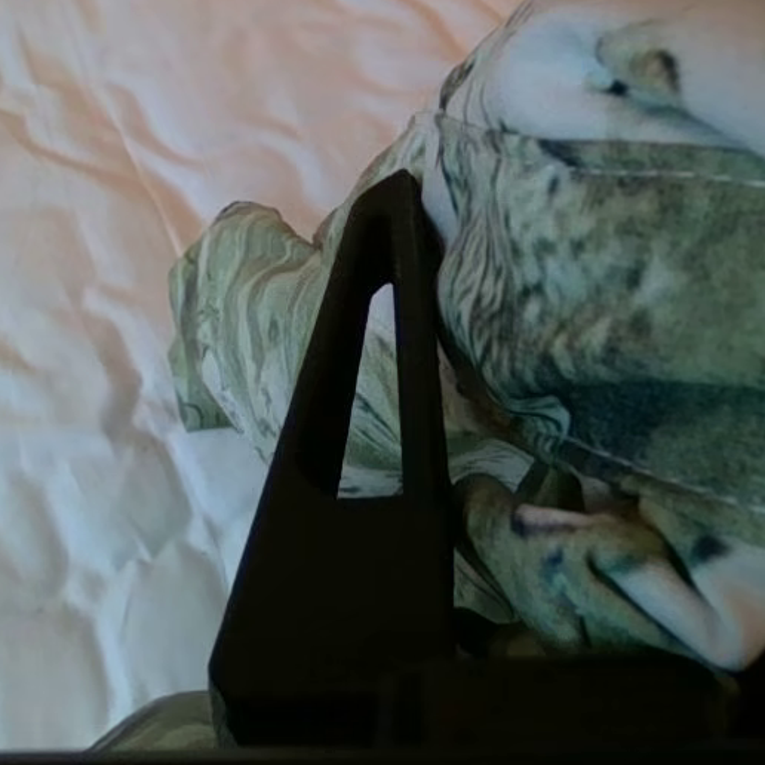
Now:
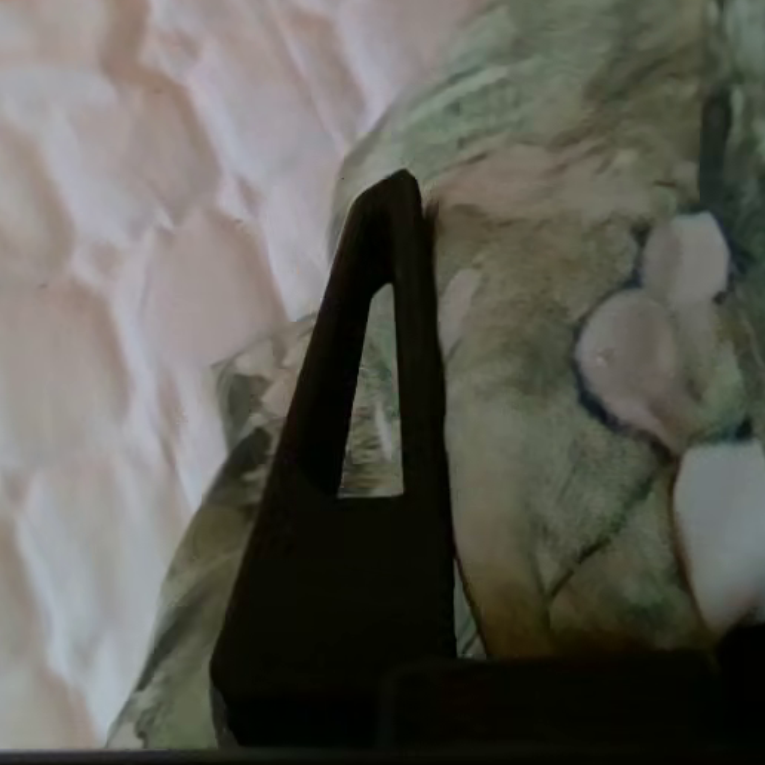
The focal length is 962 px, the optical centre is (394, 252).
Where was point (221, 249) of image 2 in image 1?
[192, 578]
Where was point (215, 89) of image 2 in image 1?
[192, 446]
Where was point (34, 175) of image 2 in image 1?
[41, 516]
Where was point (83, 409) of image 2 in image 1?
[70, 719]
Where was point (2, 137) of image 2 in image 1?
[16, 484]
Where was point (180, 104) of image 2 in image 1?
[164, 458]
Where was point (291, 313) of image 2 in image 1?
hidden
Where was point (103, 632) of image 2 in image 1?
out of view
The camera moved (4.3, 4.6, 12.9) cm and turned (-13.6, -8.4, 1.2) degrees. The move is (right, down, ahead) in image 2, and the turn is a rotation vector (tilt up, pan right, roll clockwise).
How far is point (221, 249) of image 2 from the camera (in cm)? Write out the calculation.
In image 1: (192, 578)
Lens distortion: small
Corrected for the turn = (192, 578) rotated by (13.6, 8.4, -1.2) degrees = (347, 337)
Disparity in x = 347 − 221 = 126 px
Pixels from centre = 347 − 394 = -47 px
Depth = (focal length × move right − pixels from centre × move ahead) / disparity = (962 × 4.3 − (-47) × 12.9) / 126 = (4136.6 − (-606.3)) / 126 = 4742.9 / 126 = 37.6 cm
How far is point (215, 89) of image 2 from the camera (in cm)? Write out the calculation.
In image 1: (192, 446)
Lens distortion: small
Corrected for the turn = (192, 446) rotated by (13.6, 8.4, -1.2) degrees = (340, 216)
Disparity in y = 216 − 89 = 127 px
Pixels from centre = 216 − 252 = -36 px
Depth = (focal length × move down − pixels from centre × move ahead) / disparity = (962 × 4.6 − (-36) × 12.9) / 127 = (4425.2 − (-464.4)) / 127 = 4889.6 / 127 = 38.5 cm
